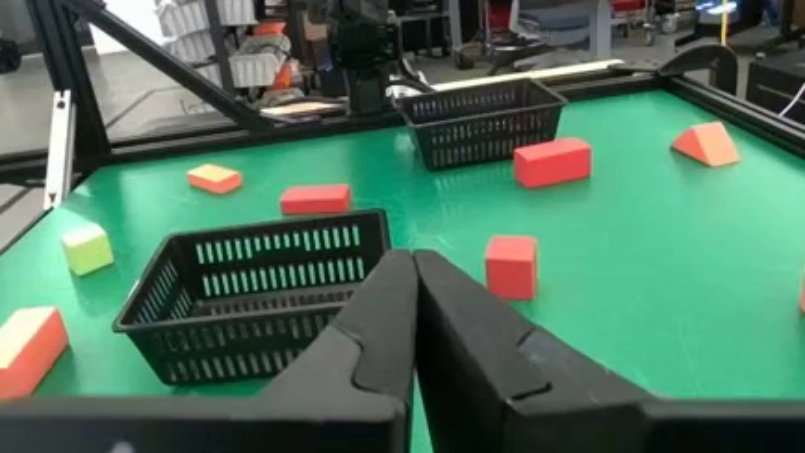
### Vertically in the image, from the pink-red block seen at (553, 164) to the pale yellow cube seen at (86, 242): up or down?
down

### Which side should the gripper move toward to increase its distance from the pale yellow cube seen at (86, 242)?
right

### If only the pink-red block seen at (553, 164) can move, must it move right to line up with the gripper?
no

